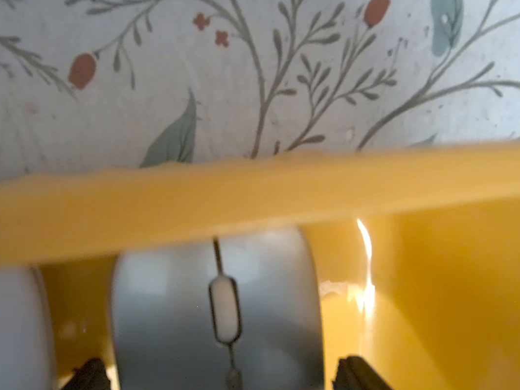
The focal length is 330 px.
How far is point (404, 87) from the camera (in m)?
0.10
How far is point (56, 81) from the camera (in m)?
0.08
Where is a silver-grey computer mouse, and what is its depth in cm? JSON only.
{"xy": [208, 352], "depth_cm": 7.7}
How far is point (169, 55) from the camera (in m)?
0.09
